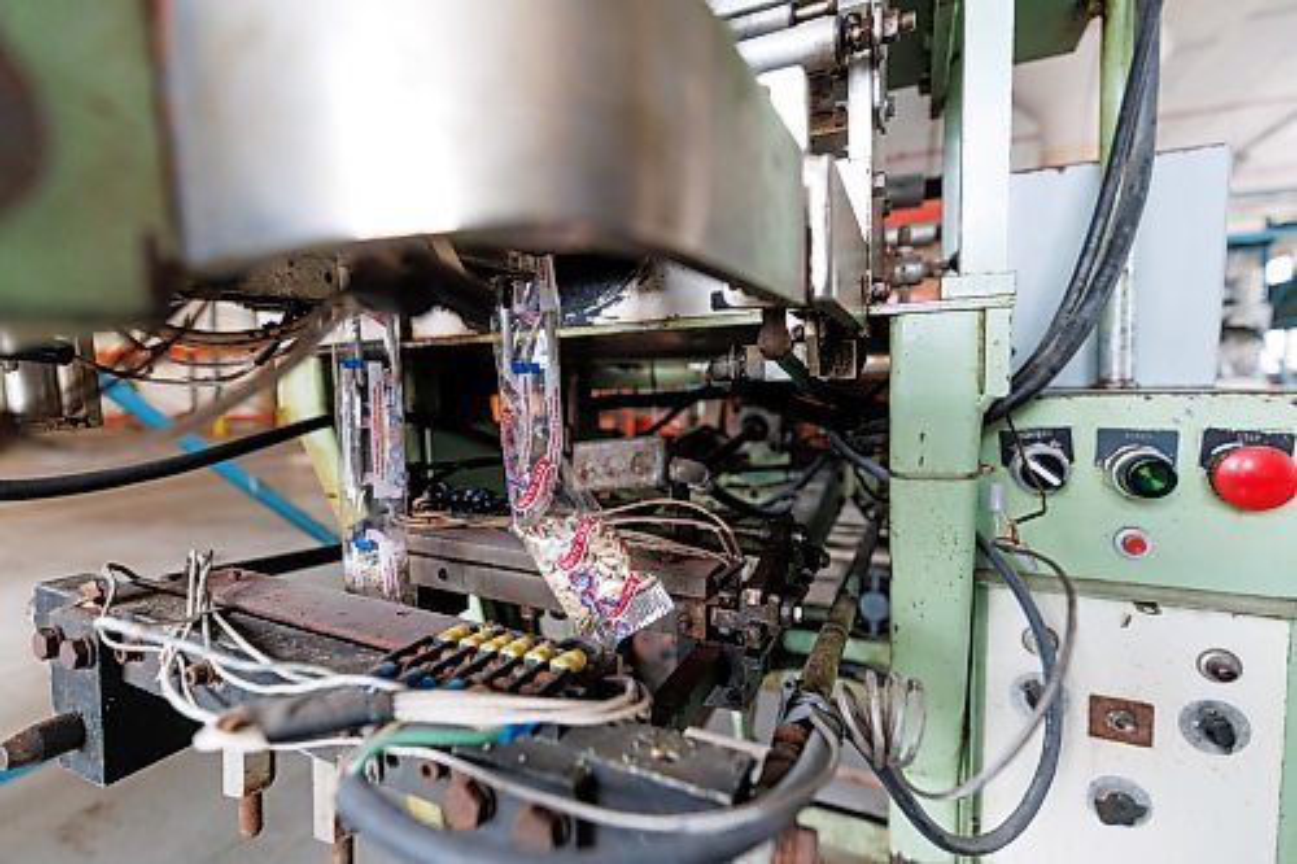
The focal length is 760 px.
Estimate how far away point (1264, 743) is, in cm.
71.2
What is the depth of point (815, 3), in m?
0.639
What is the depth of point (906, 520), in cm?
71.8
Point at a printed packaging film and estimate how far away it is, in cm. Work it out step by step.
Position in the image: (543, 470)
Endpoints: (504, 291), (610, 642)
Apparent size = √((610 - 504)² + (642 - 291)²) = 367 px
Actual size ≈ 30.0 cm
Distance from the camera = focal length × actual size / apparent size = 760 × 30.0 / 367 = 62.1 cm
